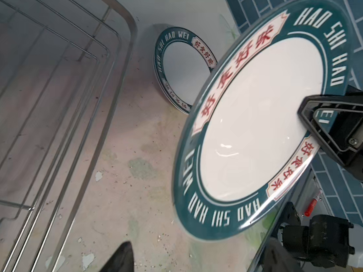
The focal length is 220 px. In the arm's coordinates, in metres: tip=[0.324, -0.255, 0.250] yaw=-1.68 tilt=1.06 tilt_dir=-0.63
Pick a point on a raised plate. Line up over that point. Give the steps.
Raised plate: at (260, 118)
Going straight down, the gripper lands at: (60, 232)
Error right in the image ~ 0.059 m
Error up in the image ~ 0.073 m
Image right, in the arm's axes = (cos(yaw), sin(yaw)) = (cos(-1.68), sin(-1.68)) = (-0.109, -0.994)
Image up, in the arm's axes = (-sin(yaw), cos(yaw)) = (0.994, -0.109)
Move = error right * image right + error up * image up = 0.059 * (-0.109, -0.994) + 0.073 * (0.994, -0.109) = (0.066, -0.067) m
Goal = tip + move = (0.324, -0.255) + (0.066, -0.067) = (0.390, -0.322) m
Distance to move = sqrt(0.066**2 + (-0.067)**2) = 0.094 m
Lined up already (within 0.02 m)? 0.094 >= 0.02, so no
